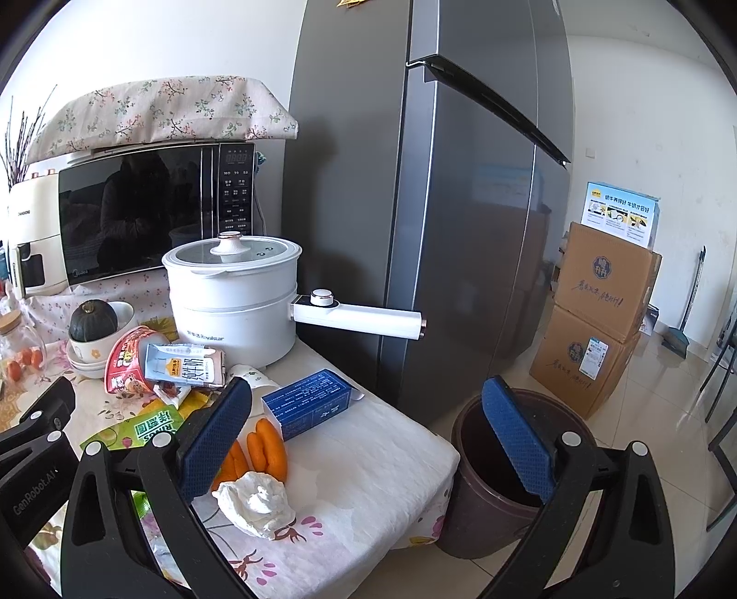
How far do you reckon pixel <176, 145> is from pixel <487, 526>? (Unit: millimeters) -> About 831 mm
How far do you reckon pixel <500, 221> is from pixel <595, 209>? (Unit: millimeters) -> About 475 mm
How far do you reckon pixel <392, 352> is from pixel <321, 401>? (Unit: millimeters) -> About 236 mm
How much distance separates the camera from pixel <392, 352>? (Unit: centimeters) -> About 53.8 cm
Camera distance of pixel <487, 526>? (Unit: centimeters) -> About 28.1 cm
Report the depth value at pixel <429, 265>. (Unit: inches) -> About 18.0 in
